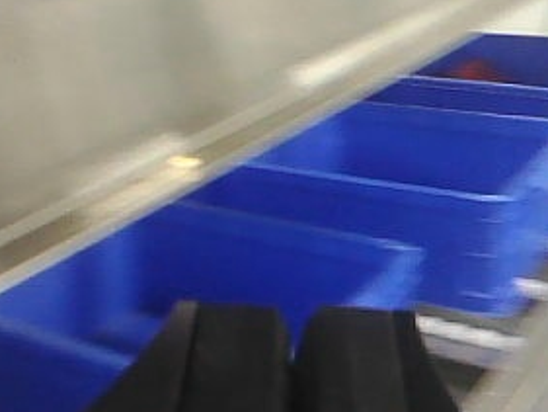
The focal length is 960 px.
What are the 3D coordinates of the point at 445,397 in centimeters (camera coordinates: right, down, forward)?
(1.8, 2.0, 10.3)

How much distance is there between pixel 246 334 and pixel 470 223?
88.3 centimetres

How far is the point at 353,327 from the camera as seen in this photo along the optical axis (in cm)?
11.5

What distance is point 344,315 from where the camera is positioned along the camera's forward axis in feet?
0.390

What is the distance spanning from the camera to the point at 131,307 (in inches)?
42.18

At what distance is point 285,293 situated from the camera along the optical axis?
973 millimetres

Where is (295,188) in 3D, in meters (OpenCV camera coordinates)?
(0.023, -0.019, 0.999)

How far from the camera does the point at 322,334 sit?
0.373ft

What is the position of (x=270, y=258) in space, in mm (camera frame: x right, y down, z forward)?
(-3, 52, 952)

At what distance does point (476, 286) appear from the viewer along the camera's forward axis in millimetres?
1021

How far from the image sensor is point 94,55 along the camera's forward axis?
1.070 feet

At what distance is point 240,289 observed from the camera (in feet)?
3.281

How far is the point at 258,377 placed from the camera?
0.104 metres
